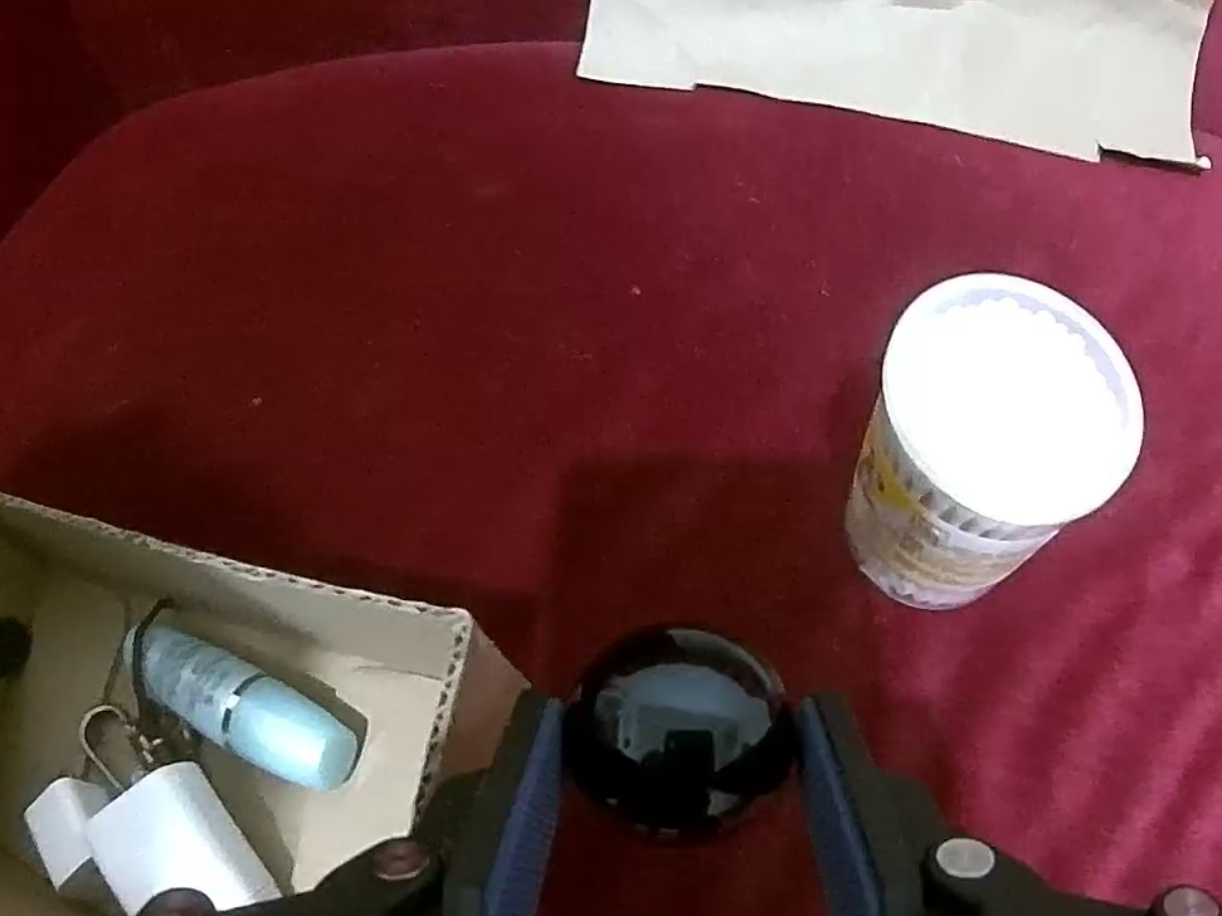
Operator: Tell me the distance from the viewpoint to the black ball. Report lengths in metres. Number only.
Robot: 0.110
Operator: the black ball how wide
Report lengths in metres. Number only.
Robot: 0.034
